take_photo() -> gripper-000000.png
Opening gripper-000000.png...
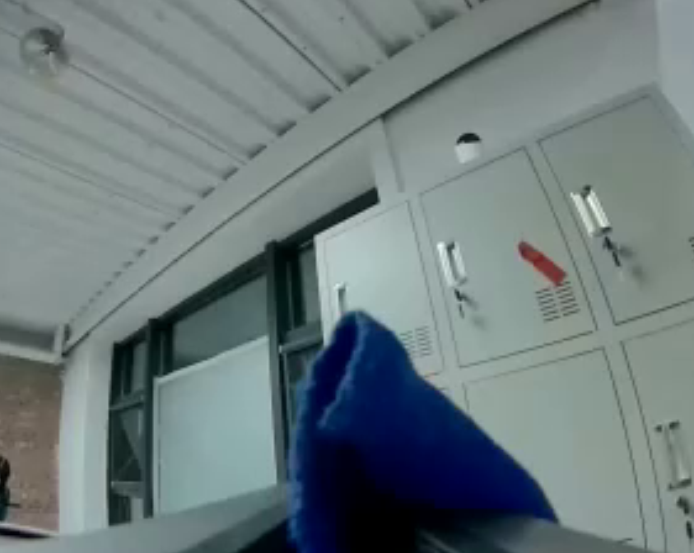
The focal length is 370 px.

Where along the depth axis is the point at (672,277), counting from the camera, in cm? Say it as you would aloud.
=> fifty-two centimetres
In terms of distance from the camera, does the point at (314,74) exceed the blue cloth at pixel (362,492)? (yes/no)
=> yes
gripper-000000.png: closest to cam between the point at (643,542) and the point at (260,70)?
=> the point at (643,542)
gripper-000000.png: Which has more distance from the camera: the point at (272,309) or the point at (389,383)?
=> the point at (272,309)
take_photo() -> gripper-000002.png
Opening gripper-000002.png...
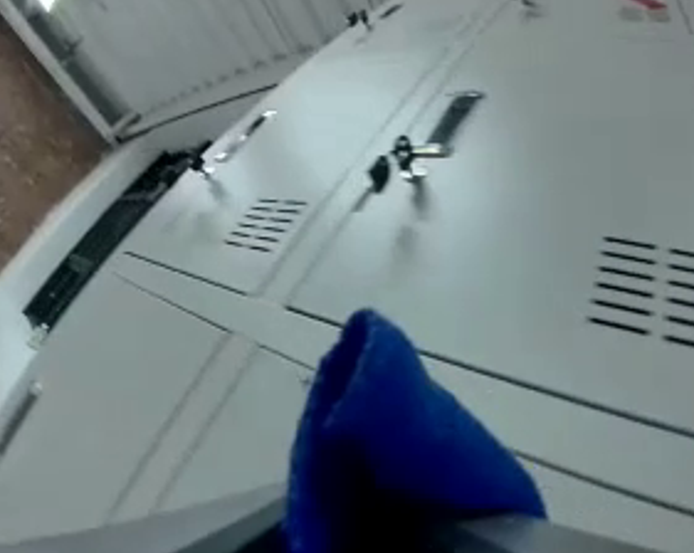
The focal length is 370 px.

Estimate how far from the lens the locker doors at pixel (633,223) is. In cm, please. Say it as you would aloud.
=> eighteen centimetres
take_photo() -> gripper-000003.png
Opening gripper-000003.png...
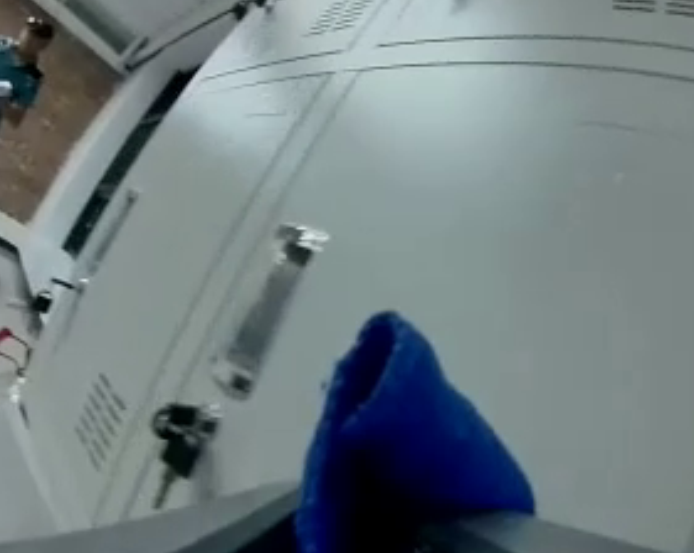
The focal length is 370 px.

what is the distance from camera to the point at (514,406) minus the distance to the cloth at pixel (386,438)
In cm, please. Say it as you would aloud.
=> five centimetres
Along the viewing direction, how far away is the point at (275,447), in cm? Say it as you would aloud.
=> seventeen centimetres
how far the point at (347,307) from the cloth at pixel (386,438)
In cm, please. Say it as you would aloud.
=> eleven centimetres
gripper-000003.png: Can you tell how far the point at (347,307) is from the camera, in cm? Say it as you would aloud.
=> nineteen centimetres
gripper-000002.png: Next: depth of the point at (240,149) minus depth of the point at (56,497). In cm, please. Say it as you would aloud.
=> twenty-five centimetres
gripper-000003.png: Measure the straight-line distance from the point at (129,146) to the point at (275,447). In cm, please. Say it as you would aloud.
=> three hundred sixty centimetres
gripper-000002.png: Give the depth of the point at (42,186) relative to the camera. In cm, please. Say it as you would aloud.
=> three hundred thirteen centimetres
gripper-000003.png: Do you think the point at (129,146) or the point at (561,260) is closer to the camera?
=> the point at (561,260)
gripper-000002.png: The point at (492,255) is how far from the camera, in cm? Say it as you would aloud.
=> twenty-one centimetres
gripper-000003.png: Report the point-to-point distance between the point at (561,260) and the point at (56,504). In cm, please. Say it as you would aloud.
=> forty-two centimetres
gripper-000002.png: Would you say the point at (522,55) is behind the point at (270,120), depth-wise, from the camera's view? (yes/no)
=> no
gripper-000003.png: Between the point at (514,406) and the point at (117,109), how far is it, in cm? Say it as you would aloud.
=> three hundred eighty-four centimetres
